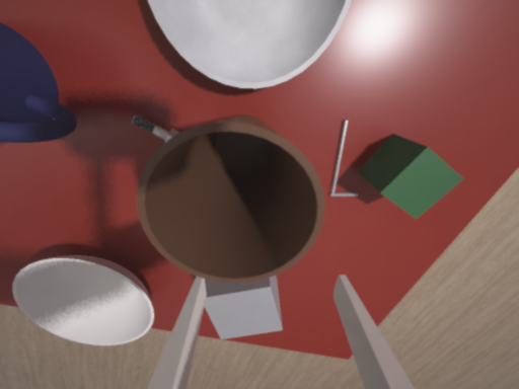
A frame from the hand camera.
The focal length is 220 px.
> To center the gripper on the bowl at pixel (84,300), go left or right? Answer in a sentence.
To bring the tool in line with the bowl at pixel (84,300), nudge it left.
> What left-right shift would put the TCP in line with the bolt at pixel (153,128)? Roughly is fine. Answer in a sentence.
The sideways correction needed to align the end effector with the bolt at pixel (153,128) is 8 centimetres left.
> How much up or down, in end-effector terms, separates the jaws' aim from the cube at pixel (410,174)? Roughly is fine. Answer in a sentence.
In the gripper's frame, the cube at pixel (410,174)'s up/down displacement from the approach line is 3 centimetres up.
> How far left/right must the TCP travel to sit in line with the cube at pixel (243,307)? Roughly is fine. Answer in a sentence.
To be in line with the cube at pixel (243,307), the fingertips should slide 2 centimetres left.
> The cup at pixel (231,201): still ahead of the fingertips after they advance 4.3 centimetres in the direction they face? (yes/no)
yes
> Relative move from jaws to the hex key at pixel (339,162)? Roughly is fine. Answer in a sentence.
The fingertips will meet the hex key at pixel (339,162) after a gripper-frame move of 6 centimetres right, 3 centimetres up and 10 centimetres forward.
